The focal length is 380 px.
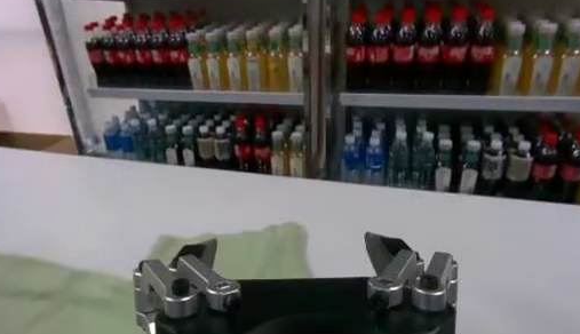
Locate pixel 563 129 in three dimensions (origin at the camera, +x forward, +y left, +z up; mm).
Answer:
(1144, -821, 112)

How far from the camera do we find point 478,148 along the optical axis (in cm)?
115.5

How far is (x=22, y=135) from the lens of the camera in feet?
8.34

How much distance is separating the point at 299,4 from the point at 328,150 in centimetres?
59.0

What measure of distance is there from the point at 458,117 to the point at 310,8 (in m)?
0.67

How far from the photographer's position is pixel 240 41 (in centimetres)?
125.2

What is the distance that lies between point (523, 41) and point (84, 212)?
3.784 ft

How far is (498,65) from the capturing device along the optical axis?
107.5cm

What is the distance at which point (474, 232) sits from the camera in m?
0.43

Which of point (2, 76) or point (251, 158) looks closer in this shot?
point (251, 158)

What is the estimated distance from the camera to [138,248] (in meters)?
0.43

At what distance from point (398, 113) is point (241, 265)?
1110 millimetres

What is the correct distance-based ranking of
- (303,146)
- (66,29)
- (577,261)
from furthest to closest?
(66,29) → (303,146) → (577,261)

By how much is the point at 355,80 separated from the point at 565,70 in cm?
56.5

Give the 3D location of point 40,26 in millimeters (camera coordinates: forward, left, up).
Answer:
(2128, 1432, 803)

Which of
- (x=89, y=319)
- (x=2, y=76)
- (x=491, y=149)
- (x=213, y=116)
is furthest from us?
(x=2, y=76)

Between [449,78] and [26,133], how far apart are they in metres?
2.68

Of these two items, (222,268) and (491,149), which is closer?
(222,268)

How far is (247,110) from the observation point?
1.43 metres

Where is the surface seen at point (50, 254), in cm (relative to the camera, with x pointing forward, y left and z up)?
(43.3, 27.7, -10.1)

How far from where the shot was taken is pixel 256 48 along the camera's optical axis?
123.4 cm

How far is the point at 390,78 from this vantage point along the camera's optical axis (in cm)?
117.2

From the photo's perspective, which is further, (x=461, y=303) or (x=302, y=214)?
(x=302, y=214)
